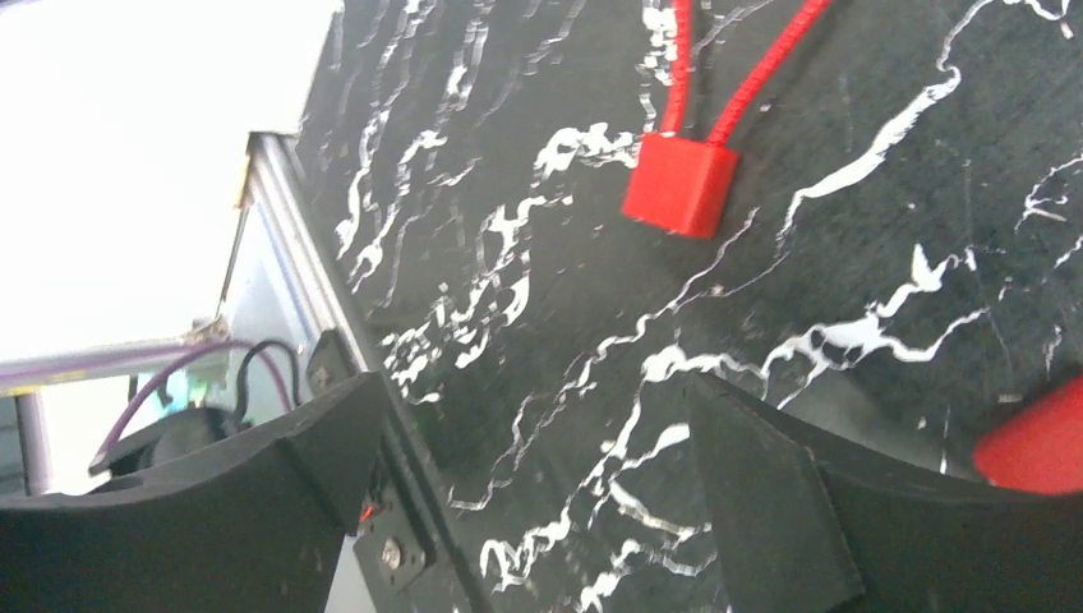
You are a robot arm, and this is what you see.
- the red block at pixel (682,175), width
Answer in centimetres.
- 3.3 centimetres
